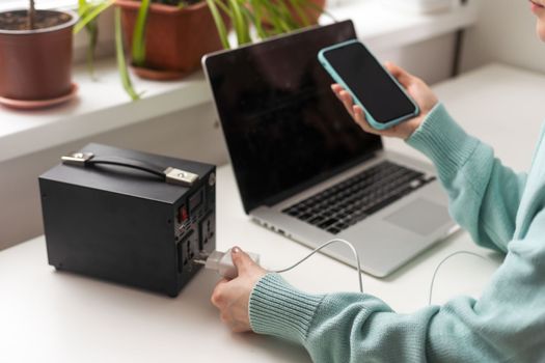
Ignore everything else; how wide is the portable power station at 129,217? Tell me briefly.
Around 0.16 m, I'd say.
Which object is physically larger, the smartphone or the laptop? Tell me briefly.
The laptop is larger.
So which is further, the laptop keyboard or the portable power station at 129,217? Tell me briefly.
It would be the laptop keyboard.
